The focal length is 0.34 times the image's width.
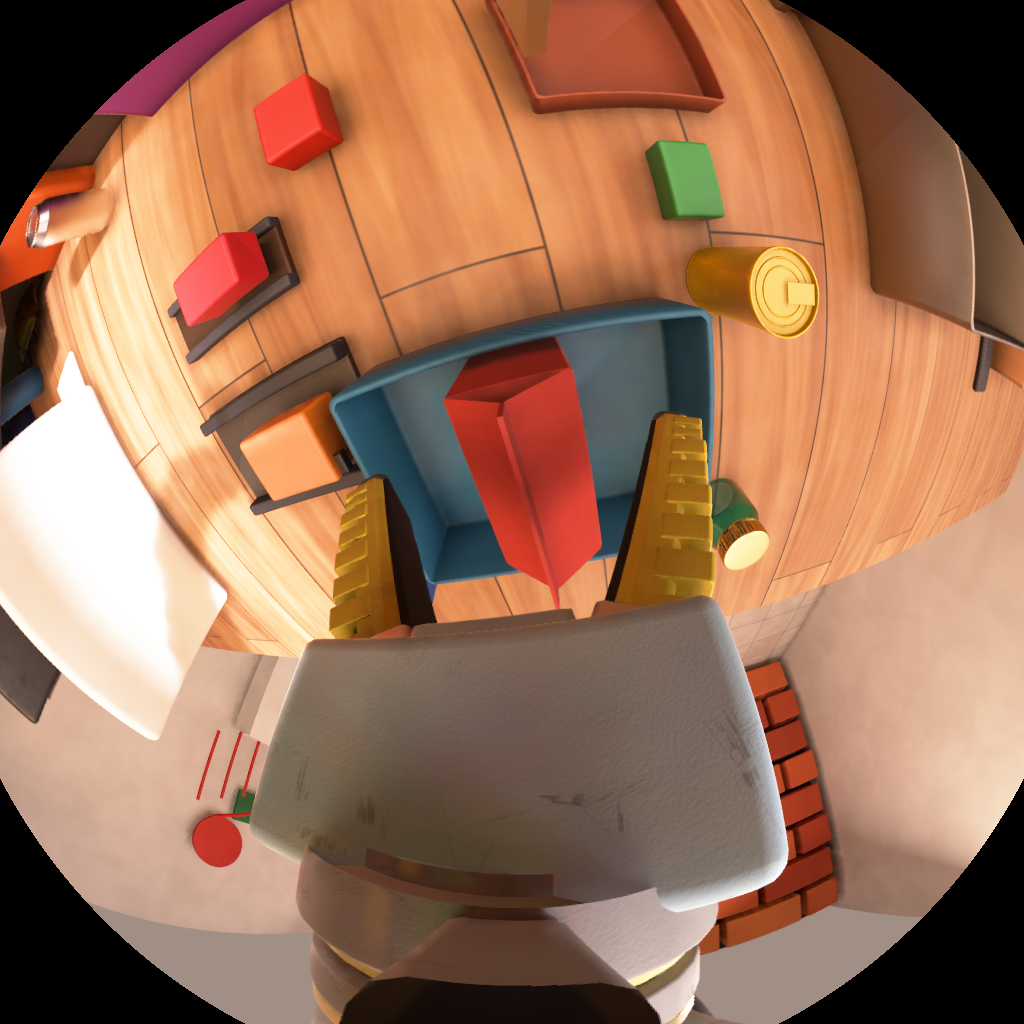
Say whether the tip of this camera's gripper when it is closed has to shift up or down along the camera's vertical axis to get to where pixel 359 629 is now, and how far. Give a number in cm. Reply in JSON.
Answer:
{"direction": "down", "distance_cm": 4.5}

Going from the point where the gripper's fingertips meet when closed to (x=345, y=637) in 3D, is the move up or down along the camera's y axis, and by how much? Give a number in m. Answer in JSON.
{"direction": "down", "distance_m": 0.048}

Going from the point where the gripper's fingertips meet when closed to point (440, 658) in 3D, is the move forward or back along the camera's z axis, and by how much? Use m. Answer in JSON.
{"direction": "back", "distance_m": 0.089}

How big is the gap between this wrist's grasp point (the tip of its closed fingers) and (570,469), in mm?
30

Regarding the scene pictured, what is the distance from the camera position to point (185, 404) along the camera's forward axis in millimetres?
262

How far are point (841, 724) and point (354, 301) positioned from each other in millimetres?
3511

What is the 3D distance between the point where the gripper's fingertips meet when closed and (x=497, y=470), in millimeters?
16

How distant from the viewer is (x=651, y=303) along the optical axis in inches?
7.24

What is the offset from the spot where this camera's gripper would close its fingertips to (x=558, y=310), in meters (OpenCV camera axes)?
(0.031, -0.133, 0.087)

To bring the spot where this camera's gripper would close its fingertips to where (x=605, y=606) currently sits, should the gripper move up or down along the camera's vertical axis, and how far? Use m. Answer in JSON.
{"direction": "down", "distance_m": 0.034}

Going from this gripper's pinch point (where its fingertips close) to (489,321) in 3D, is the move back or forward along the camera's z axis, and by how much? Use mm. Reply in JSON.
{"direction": "forward", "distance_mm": 94}

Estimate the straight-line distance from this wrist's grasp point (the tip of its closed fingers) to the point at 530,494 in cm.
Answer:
1.1

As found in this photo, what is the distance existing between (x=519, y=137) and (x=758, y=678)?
383.1cm

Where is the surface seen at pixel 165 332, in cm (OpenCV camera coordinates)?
(-37.8, -19.6, 20.5)

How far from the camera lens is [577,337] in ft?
0.77

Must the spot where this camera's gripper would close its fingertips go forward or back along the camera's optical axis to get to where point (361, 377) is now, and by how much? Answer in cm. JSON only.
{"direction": "forward", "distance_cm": 8.0}

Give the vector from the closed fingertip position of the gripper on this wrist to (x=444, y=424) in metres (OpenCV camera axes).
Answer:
(-0.060, -0.057, 0.144)

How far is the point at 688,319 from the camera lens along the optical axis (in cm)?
17.6

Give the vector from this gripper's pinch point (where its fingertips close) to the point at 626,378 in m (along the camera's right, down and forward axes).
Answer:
(0.088, -0.089, 0.113)

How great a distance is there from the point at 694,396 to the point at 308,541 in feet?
1.43
